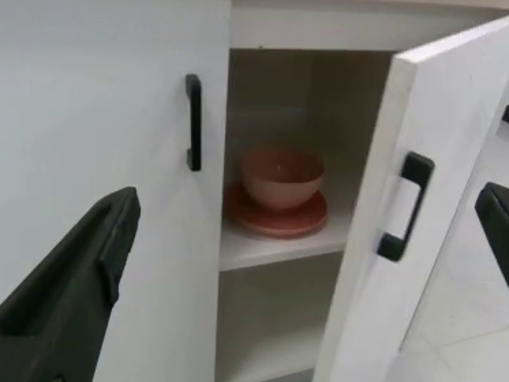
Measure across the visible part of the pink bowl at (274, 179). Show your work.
True size ≈ 13.2 cm
Endpoints: (243, 179), (321, 179)
Size in pixels = 321 − 243 = 78 px
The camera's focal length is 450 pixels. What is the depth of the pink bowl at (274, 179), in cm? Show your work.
Distance = focal length × true size / size in pixels = 450 × 13.2 / 78 = 76.2 cm
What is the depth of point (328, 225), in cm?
73.8
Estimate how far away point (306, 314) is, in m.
0.94
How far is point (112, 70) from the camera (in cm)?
41.5
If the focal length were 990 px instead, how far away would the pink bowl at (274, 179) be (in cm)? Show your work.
Distance = focal length × true size / size in pixels = 990 × 13.2 / 78 = 167.5 cm
